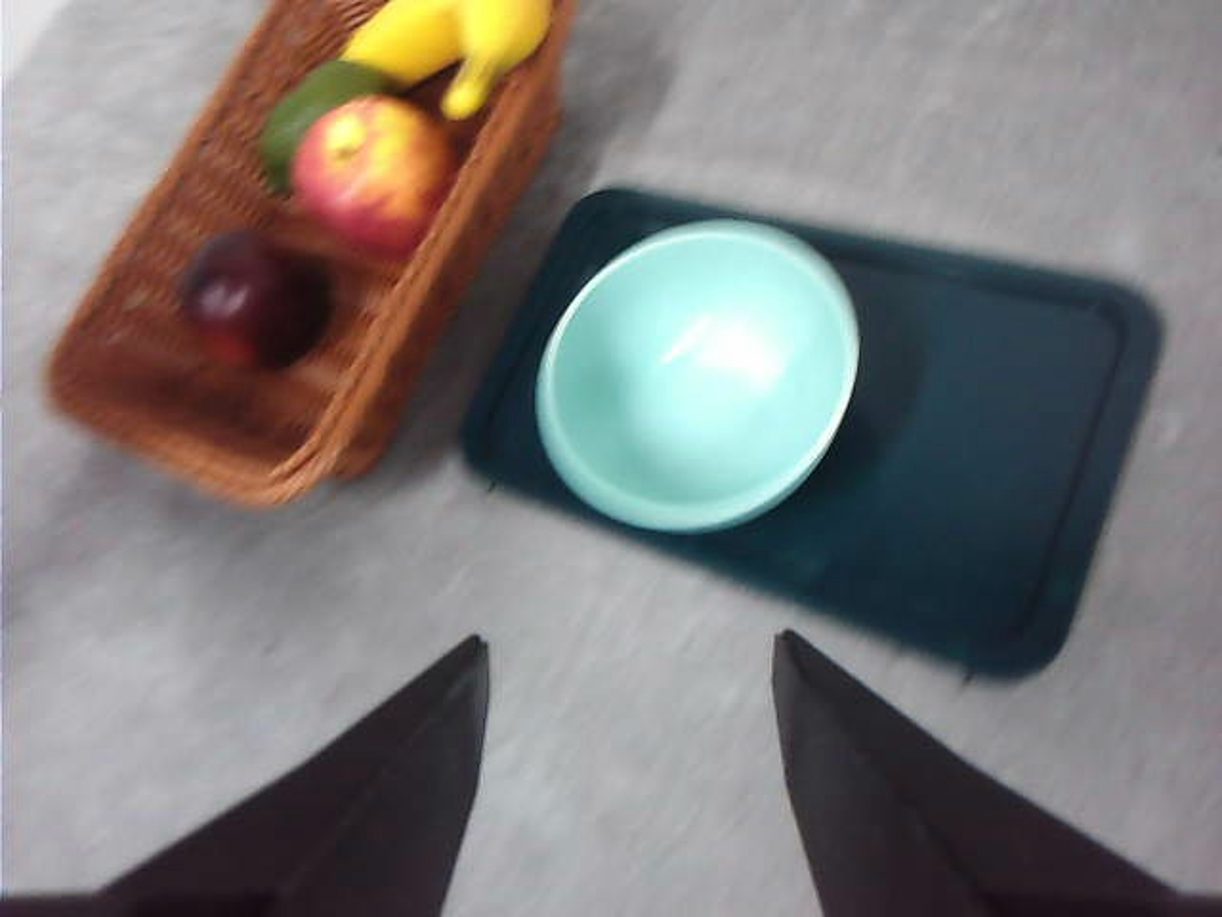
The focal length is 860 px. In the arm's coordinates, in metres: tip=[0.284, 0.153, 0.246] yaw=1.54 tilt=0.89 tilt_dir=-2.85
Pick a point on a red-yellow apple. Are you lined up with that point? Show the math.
Red-yellow apple: at (373, 170)
Where the gripper would land if lowered vertically: (842, 795)
Offset right in the image ≈ -0.171 m
Offset up in the image ≈ 0.259 m
Image right, in the arm's axes = (cos(yaw), sin(yaw)) = (cos(1.54), sin(1.54)) = (0.031, 1.000)
Image up, in the arm's axes = (-sin(yaw), cos(yaw)) = (-1.000, 0.031)
Move = offset right × image right + offset up × image up = -0.171 × (0.031, 1.000) + 0.259 × (-1.000, 0.031) = (-0.264, -0.163) m
Target = tip + move = (0.284, 0.153) + (-0.264, -0.163) = (0.020, -0.010) m
Length of the move = √((-0.264)² + (-0.163)²) = 0.310 m
Lined up (within 0.02 m)? 0.310 ≥ 0.02, so no
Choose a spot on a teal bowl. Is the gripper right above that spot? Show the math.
Teal bowl: at (697, 373)
Where the gripper would land if lowered vertically: (842, 795)
Offset right in the image ≈ -0.041 m
Offset up in the image ≈ 0.169 m
Image right, in the arm's axes = (cos(yaw), sin(yaw)) = (cos(1.54), sin(1.54)) = (0.031, 1.000)
Image up, in the arm's axes = (-sin(yaw), cos(yaw)) = (-1.000, 0.031)
Move = offset right × image right + offset up × image up = -0.041 × (0.031, 1.000) + 0.169 × (-1.000, 0.031) = (-0.170, -0.036) m
Target = tip + move = (0.284, 0.153) + (-0.170, -0.036) = (0.114, 0.117) m
Length of the move = √((-0.170)² + (-0.036)²) = 0.174 m
Lined up (within 0.02 m)? 0.174 ≥ 0.02, so no
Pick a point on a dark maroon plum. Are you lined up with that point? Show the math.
Dark maroon plum: at (254, 295)
Where the gripper would land if lowered vertically: (842, 795)
Offset right in the image ≈ -0.240 m
Offset up in the image ≈ 0.218 m
Image right, in the arm's axes = (cos(yaw), sin(yaw)) = (cos(1.54), sin(1.54)) = (0.031, 1.000)
Image up, in the arm's axes = (-sin(yaw), cos(yaw)) = (-1.000, 0.031)
Move = offset right × image right + offset up × image up = -0.240 × (0.031, 1.000) + 0.218 × (-1.000, 0.031) = (-0.225, -0.233) m
Target = tip + move = (0.284, 0.153) + (-0.225, -0.233) = (0.059, -0.080) m
Length of the move = √((-0.225)² + (-0.233)²) = 0.324 m
Lined up (within 0.02 m)? 0.324 ≥ 0.02, so no
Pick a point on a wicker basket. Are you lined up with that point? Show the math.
Wicker basket: at (155, 402)
Where the gripper would land if lowered vertically: (842, 795)
Offset right in the image ≈ -0.323 m
Offset up in the image ≈ 0.190 m
Image right, in the arm's axes = (cos(yaw), sin(yaw)) = (cos(1.54), sin(1.54)) = (0.031, 1.000)
Image up, in the arm's axes = (-sin(yaw), cos(yaw)) = (-1.000, 0.031)
Move = offset right × image right + offset up × image up = -0.323 × (0.031, 1.000) + 0.190 × (-1.000, 0.031) = (-0.200, -0.317) m
Target = tip + move = (0.284, 0.153) + (-0.200, -0.317) = (0.084, -0.164) m
Length of the move = √((-0.200)² + (-0.317)²) = 0.375 m
Lined up (within 0.02 m)? 0.375 ≥ 0.02, so no
